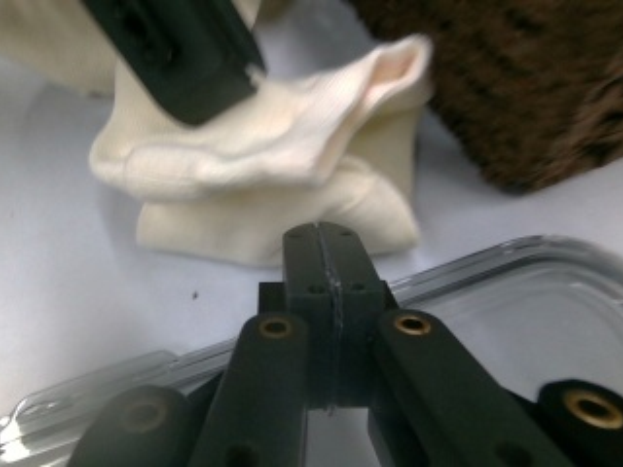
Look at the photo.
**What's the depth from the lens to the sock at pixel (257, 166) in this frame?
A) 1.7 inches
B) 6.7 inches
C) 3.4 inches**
C

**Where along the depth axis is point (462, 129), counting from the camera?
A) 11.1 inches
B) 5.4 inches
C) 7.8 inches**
B

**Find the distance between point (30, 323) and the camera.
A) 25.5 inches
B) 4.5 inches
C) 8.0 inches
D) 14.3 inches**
B

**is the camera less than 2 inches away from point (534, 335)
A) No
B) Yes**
A

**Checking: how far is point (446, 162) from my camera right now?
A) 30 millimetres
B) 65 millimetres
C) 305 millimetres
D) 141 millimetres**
D

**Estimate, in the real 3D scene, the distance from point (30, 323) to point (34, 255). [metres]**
0.022 metres.

